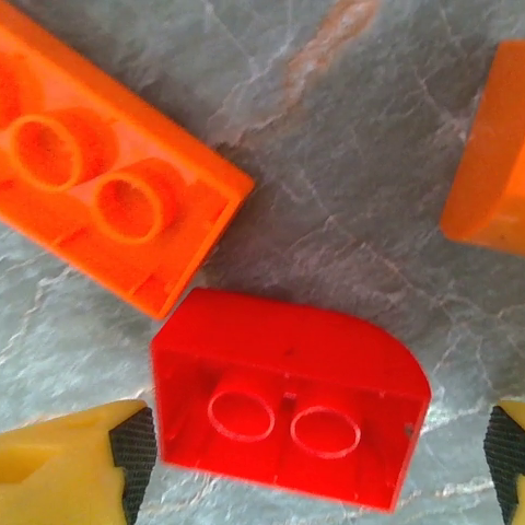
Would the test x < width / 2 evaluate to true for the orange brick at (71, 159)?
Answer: yes
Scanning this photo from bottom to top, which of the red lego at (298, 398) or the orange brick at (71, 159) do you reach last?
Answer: the orange brick
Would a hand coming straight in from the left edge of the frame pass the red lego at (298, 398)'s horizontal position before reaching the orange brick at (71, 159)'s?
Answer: no
